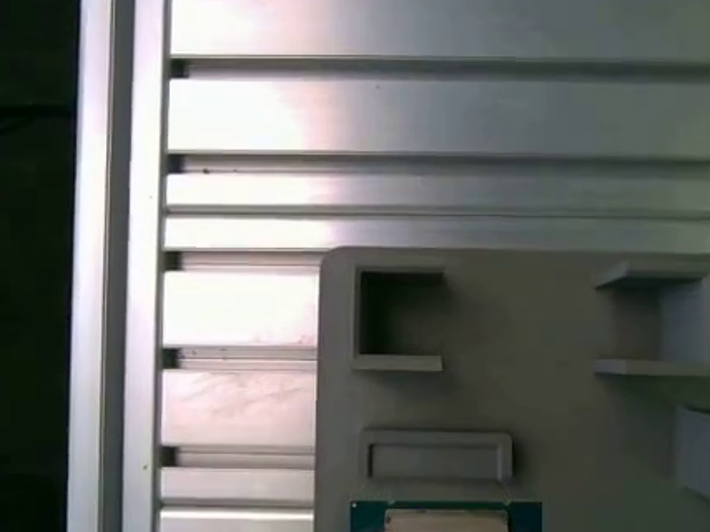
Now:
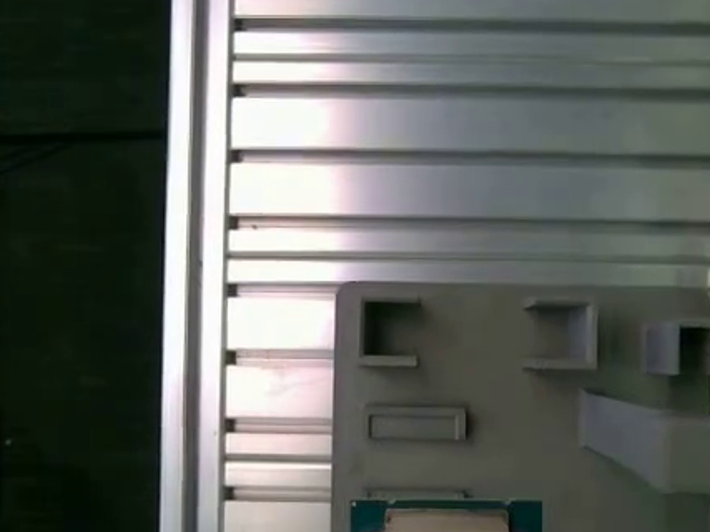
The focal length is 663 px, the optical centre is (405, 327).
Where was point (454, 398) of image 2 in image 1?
[495, 418]
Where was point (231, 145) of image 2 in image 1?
[171, 53]
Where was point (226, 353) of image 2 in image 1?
[163, 351]
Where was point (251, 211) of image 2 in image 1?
[200, 148]
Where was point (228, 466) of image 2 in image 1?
[165, 514]
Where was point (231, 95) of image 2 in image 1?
out of view
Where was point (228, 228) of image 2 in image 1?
[166, 172]
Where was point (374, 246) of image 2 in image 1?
[377, 199]
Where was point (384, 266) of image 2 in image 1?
[392, 227]
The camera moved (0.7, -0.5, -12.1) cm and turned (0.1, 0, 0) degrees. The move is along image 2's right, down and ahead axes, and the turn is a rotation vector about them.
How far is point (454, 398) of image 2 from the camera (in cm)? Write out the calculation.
In image 1: (495, 418)
Lens distortion: small
With the camera's turn undone = (495, 418) rotated by (-0.1, 0, 0) degrees = (495, 419)
Parallax in x = 495 − 454 = 41 px
Pixels from centre = 495 − 405 = 90 px
Depth = (focal length × move right − pixels from centre × move ahead) / parallax = (663 × 0.7 − 90 × (-12.1)) / 41 = (464.1 − (-1089)) / 41 = 1553.1 / 41 = 37.9 cm
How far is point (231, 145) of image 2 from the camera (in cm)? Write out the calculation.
In image 1: (171, 53)
Lens distortion: small
With the camera's turn undone = (171, 53) rotated by (-0.1, 0, 0) degrees = (171, 54)
Parallax in y = 54 − 145 = -91 px
Pixels from centre = 54 − 327 = -273 px
Depth = (focal length × move down − pixels from centre × move ahead) / parallax = (663 × (-0.5) − (-273) × (-12.1)) / (-91) = (-331.5 − 3303.3) / (-91) = -3634.8 / (-91) = 39.9 cm
